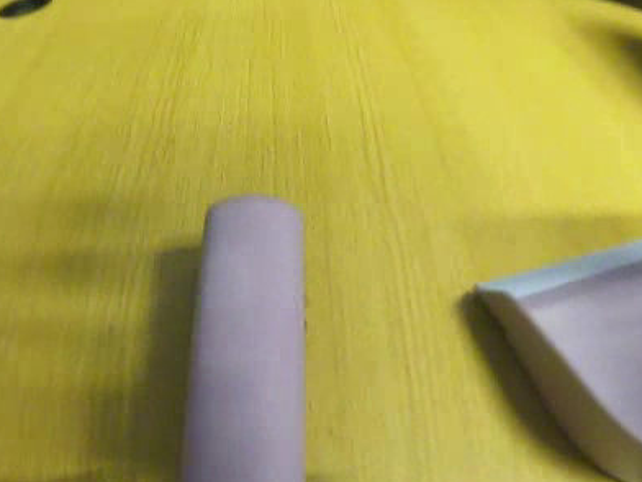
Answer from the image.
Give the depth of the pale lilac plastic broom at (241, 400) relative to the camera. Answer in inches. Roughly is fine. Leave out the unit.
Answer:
5
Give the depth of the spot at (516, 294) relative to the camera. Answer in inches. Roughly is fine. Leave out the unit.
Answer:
9
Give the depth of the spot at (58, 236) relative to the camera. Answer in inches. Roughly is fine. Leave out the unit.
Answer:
9
